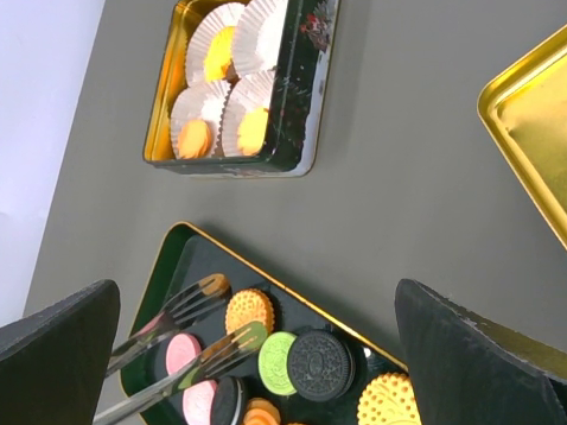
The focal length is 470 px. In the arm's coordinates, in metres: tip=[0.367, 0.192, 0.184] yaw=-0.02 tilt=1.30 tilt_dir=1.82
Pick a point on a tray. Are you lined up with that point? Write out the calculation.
Tray: at (192, 254)
Going straight down, the gripper lands at: (459, 329)
Offset right in the picture ≈ -0.248 m
Offset up in the picture ≈ 0.089 m
Picture right, in the arm's axes = (cos(yaw), sin(yaw)) = (cos(-0.02), sin(-0.02)) = (1.000, -0.020)
Picture up, in the arm's axes = (-sin(yaw), cos(yaw)) = (0.020, 1.000)
Move = offset right · picture right + offset up · picture up = -0.248 · (1.000, -0.020) + 0.089 · (0.020, 1.000) = (-0.246, 0.094) m
New position = tip + move = (0.367, 0.192) + (-0.246, 0.094) = (0.121, 0.286) m
Length of the move = √((-0.246)² + 0.094²) = 0.263 m
Lined up (within 0.02 m)? 0.263 ≥ 0.02, so no
